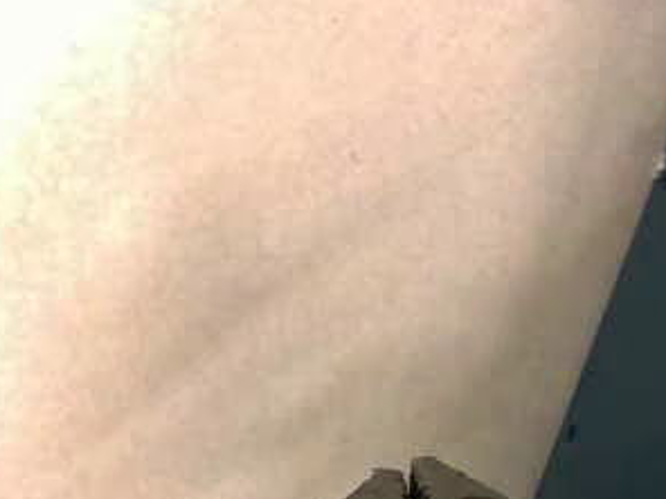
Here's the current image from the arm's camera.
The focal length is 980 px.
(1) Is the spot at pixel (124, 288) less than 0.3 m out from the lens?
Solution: yes
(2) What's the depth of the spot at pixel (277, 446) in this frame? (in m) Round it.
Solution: 0.19
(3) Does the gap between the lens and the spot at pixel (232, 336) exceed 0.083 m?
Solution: yes
